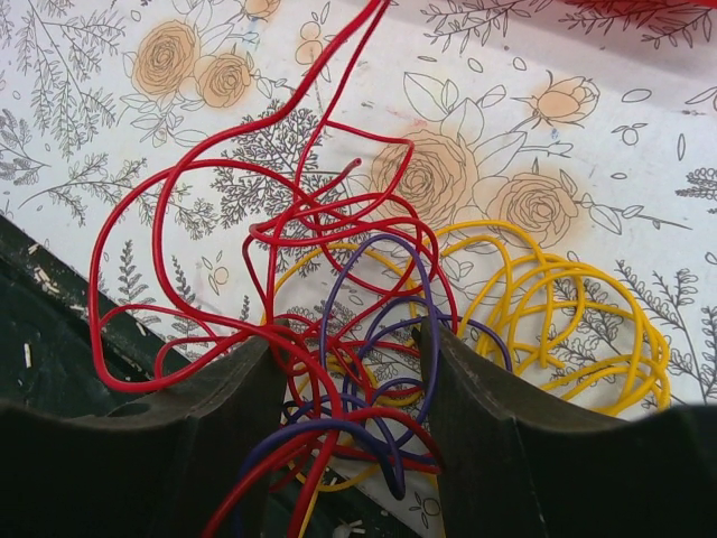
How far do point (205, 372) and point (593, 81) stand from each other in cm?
15.1

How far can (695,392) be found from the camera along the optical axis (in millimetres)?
126

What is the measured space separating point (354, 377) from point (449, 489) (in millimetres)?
62

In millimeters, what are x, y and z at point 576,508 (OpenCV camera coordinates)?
(25, 27, 49)

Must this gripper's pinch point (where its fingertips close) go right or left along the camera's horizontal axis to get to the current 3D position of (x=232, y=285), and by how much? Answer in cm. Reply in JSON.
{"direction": "left", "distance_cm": 5.1}

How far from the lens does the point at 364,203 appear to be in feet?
0.552

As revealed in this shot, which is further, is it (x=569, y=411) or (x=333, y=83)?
(x=333, y=83)

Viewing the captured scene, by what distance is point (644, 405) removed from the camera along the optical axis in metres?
0.130

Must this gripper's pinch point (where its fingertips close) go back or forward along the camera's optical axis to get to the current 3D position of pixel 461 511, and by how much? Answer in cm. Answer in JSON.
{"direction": "back", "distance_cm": 5.9}

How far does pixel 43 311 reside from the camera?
0.227m

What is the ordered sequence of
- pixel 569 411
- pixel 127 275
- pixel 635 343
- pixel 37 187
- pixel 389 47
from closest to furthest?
pixel 569 411
pixel 635 343
pixel 389 47
pixel 127 275
pixel 37 187

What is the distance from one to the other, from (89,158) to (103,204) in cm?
2.9

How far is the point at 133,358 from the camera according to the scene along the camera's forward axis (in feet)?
0.684

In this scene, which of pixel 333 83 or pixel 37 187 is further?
pixel 37 187

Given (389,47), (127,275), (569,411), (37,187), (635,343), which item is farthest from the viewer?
(37,187)

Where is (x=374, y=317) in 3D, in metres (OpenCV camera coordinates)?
(0.006, 0.016, 0.161)

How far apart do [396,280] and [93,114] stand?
186 millimetres

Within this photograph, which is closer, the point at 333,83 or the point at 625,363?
the point at 625,363

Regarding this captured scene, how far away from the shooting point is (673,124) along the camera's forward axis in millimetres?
137

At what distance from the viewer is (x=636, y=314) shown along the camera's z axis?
0.132 m

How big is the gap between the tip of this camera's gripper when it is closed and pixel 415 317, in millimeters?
23

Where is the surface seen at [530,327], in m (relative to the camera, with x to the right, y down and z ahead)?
(0.056, 0.018, 0.143)

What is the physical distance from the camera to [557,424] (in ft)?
0.209

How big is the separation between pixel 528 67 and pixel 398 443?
137 mm

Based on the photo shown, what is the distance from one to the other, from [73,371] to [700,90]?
0.914 ft

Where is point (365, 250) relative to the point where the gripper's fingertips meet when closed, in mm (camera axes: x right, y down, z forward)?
(4, -28, 15)

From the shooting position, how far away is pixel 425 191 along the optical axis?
0.161 metres
